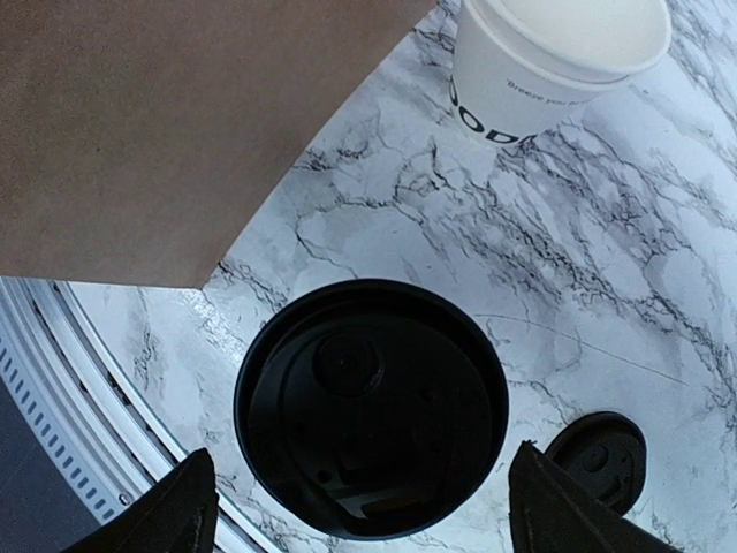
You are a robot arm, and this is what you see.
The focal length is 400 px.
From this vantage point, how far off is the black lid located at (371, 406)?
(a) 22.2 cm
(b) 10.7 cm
b
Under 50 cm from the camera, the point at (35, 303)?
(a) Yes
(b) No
a
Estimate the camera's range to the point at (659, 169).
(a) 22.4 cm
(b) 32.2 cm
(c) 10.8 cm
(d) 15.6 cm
a
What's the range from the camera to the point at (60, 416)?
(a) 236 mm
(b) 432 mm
a
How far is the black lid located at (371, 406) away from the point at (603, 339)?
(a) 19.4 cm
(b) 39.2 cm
a
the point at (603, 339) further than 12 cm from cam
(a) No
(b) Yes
b
